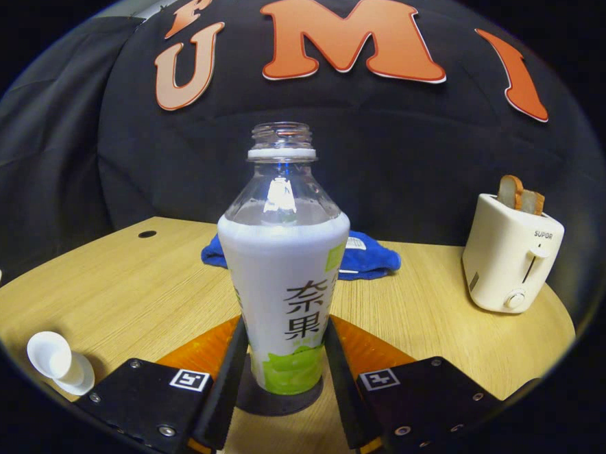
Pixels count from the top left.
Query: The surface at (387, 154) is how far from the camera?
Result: 0.359 m.
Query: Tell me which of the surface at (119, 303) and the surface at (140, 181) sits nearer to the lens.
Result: The surface at (119, 303).
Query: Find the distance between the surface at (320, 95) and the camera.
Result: 0.337 m.
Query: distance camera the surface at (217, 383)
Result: 0.062 m.
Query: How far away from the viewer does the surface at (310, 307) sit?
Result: 0.088 m.
